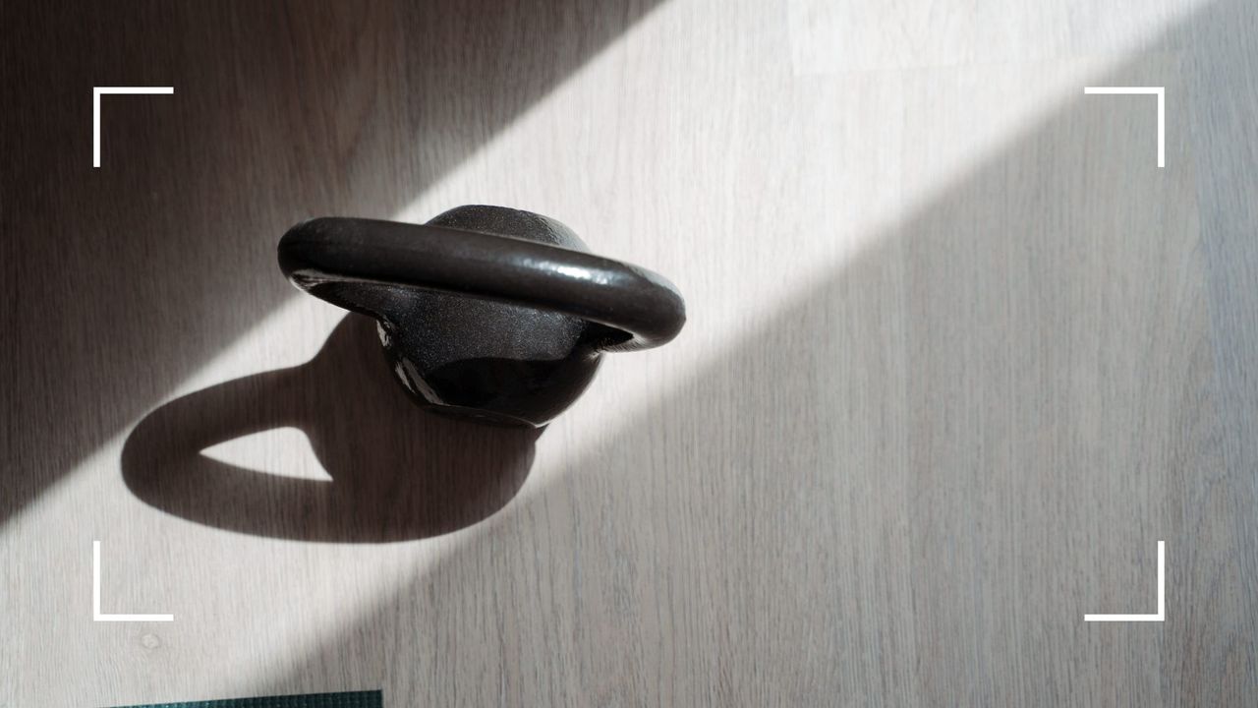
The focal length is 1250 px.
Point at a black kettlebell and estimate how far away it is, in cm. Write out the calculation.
Position in the image: (484, 304)
Edge pixels: (279, 263), (672, 337)
Size in the image = √((672 − 279)² + (337 − 263)²) = 400 px
Actual size ≈ 19.3 cm
Depth = focal length × actual size ÷ size in the image = 1250 × 19.3 ÷ 400 = 60.3 cm
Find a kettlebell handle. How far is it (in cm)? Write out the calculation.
Position in the image: (486, 274)
Edge pixels: (282, 241), (682, 309)
Size in the image = √((682 − 282)² + (309 − 241)²) = 406 px
Actual size ≈ 16.8 cm
Depth = focal length × actual size ÷ size in the image = 1250 × 16.8 ÷ 406 = 51.7 cm
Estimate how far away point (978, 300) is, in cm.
75.9
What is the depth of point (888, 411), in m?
0.751
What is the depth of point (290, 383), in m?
0.737
